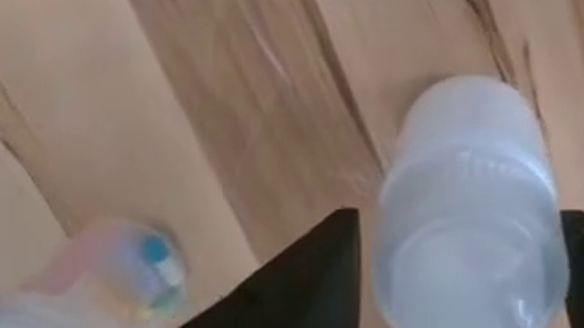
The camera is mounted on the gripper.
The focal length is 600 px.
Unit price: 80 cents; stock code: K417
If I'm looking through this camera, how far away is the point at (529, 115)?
~13.0 cm
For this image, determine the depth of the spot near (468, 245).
~8.9 cm
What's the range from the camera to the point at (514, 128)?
~11.5 cm
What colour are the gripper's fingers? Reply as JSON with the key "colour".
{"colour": "black"}
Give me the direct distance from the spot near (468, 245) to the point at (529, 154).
~2.6 cm
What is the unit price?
80 cents
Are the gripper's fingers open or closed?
Open, with a gap between them
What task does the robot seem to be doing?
Picking up or holding a container
